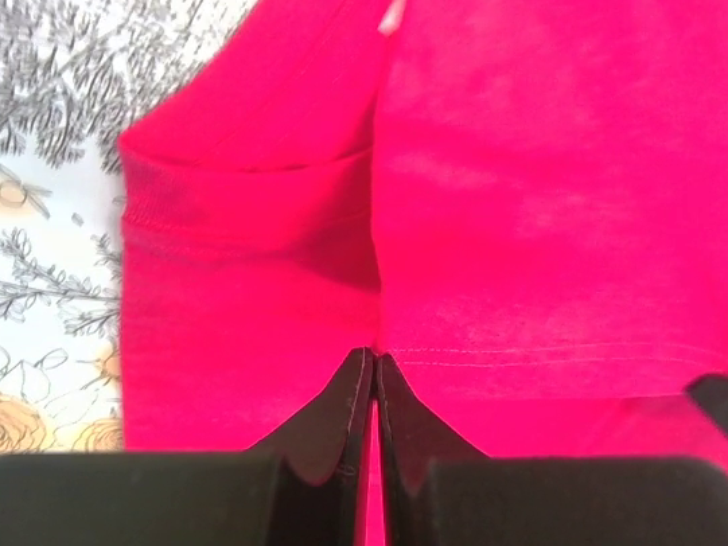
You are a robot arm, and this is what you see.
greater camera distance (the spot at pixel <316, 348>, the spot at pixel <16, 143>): the spot at pixel <316, 348>
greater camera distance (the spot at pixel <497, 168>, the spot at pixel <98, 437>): the spot at pixel <98, 437>
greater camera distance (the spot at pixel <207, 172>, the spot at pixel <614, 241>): the spot at pixel <614, 241>
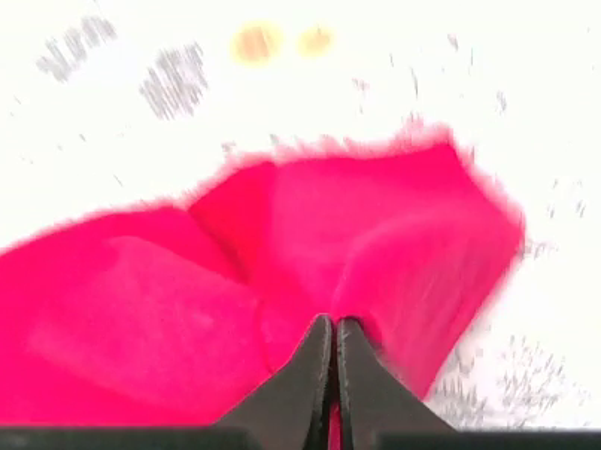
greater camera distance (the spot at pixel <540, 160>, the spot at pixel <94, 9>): the spot at pixel <94, 9>
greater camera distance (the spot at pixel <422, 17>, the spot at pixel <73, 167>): the spot at pixel <73, 167>
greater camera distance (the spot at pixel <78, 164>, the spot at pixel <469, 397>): the spot at pixel <78, 164>
